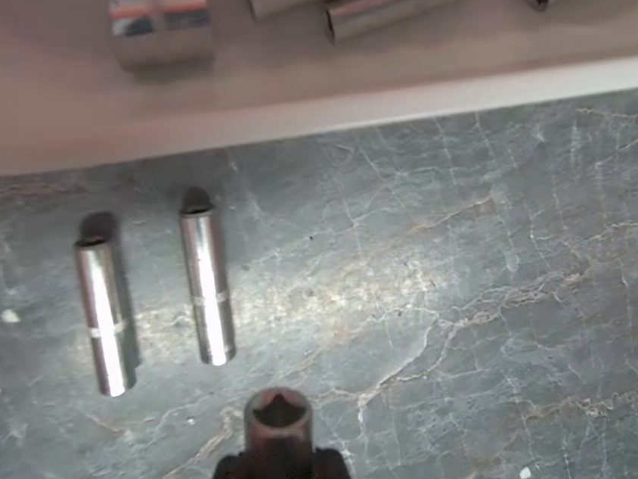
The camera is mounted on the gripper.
Looking at this photo, what's the depth of pixel (373,374)? Roughly is fine. Answer: 19 cm.
Looking at this photo, what's the depth of pixel (594,450)? Roughly is fine. Answer: 22 cm.
Looking at this photo, what's the depth of pixel (496,322)? Roughly is fine. Answer: 19 cm.
Looking at this photo, what's the depth of pixel (354,321)? Roughly is fine. Answer: 18 cm.
Looking at this photo, what's the depth of pixel (270,3)? Roughly is fine. Answer: 13 cm.
Looking at this photo, what's the depth of pixel (629,253)? Roughly is fine. Answer: 20 cm.
Could you estimate how far pixel (387,194) is from the camera? Roughly is fine. Answer: 17 cm.
